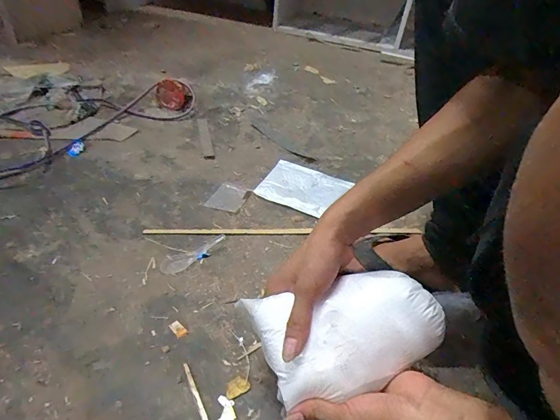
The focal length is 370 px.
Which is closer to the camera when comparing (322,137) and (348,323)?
(348,323)

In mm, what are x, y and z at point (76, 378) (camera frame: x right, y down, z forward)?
(-221, 183, 399)

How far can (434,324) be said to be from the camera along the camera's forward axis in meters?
0.344

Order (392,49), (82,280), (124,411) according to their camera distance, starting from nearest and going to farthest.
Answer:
(124,411), (82,280), (392,49)

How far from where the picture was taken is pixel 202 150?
77.5 cm

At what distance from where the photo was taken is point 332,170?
76.5 centimetres

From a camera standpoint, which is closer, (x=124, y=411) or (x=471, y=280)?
(x=124, y=411)

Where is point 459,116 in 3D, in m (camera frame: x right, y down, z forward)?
(0.161, -0.085, 0.331)

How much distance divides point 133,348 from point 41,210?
1.065ft

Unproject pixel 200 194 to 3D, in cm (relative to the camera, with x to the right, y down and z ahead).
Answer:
(-14.3, -2.8, 66.2)

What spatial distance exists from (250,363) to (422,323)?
0.201 metres

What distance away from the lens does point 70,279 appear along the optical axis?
1.638 ft

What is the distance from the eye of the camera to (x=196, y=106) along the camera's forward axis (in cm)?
90.9

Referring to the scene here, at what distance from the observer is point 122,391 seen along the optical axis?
15.40 inches

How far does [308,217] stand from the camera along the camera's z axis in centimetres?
63.3

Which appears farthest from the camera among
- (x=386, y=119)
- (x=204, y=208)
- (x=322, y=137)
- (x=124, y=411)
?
(x=386, y=119)

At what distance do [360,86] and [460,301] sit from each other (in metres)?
0.913

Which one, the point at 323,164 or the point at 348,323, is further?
the point at 323,164

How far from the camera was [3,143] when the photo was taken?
74.5 centimetres

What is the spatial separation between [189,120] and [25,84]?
48.1 cm

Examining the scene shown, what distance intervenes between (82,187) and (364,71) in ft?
3.202

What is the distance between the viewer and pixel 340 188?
698 mm

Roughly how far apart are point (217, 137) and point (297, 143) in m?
0.180
